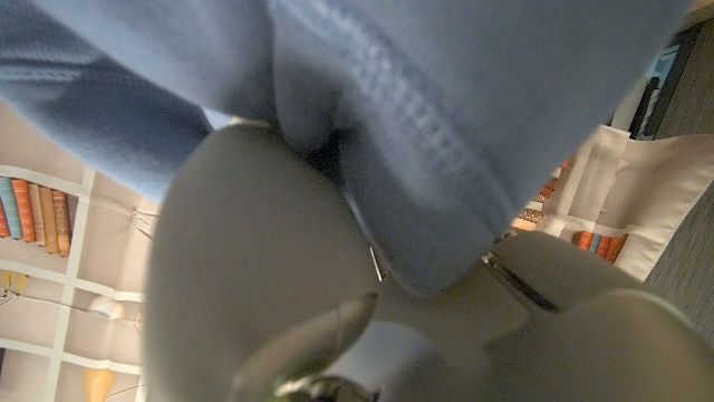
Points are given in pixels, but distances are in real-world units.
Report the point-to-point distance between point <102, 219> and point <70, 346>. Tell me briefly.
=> approx 24.0 cm
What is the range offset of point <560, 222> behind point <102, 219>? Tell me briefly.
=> It's 10.3 cm farther away.
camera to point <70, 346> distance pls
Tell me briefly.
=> Close to 47.0 cm.
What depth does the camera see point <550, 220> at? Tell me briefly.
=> 54.7 cm, roughly.
